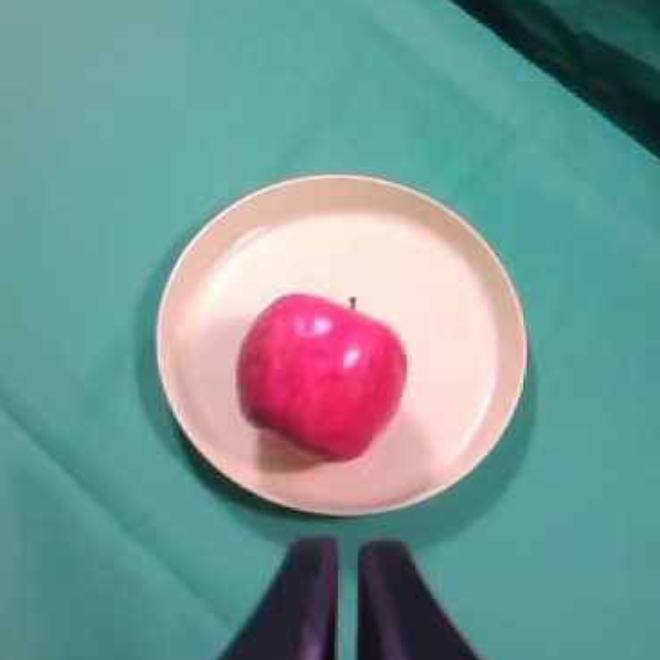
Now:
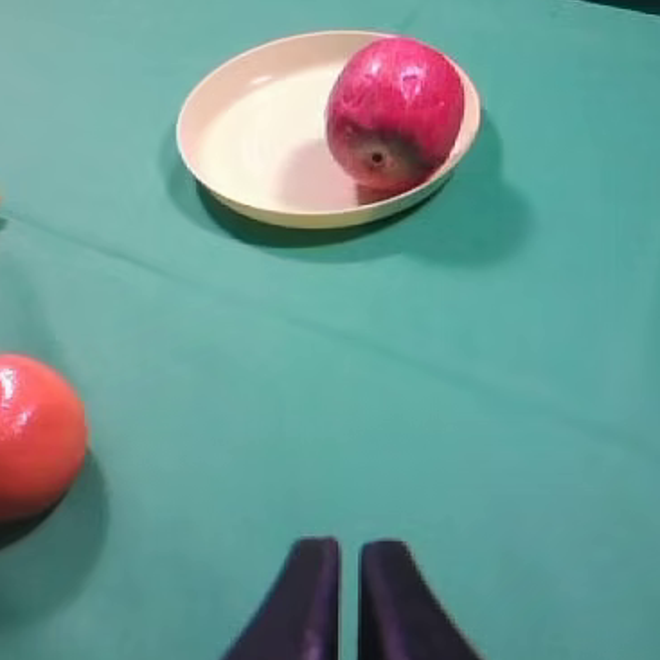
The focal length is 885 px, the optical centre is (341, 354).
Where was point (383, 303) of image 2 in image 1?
hidden
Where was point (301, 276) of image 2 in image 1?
[256, 560]
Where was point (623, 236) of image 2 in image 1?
[628, 619]
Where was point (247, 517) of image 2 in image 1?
out of view
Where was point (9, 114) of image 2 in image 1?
out of view
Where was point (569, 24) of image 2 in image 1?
out of view
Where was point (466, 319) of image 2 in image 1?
out of view
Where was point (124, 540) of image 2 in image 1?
out of view
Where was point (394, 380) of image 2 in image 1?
out of view
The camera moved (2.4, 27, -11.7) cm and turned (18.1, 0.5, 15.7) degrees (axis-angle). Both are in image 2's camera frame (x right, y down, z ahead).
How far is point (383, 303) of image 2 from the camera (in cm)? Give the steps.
Match in image 1: hidden, so can't triangulate
Estimated depth ≈ 46.5 cm
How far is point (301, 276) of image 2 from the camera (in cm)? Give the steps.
Match in image 1: (256, 560)
Lens distortion: small
Without the rotation = (256, 560) rotated by (-18.1, -0.5, -15.7) degrees = (345, 906)
Disparity in y = 906 − 276 = 630 px
Pixels from centre = 906 − 354 = 552 px
Depth = (focal length × move down − pixels from centre × move ahead) ÷ disparity = (885 × 27 − 552 × (-11.7)) ÷ 630 = (23895 − (-6458.4)) ÷ 630 = 30353.4 ÷ 630 = 48.2 cm
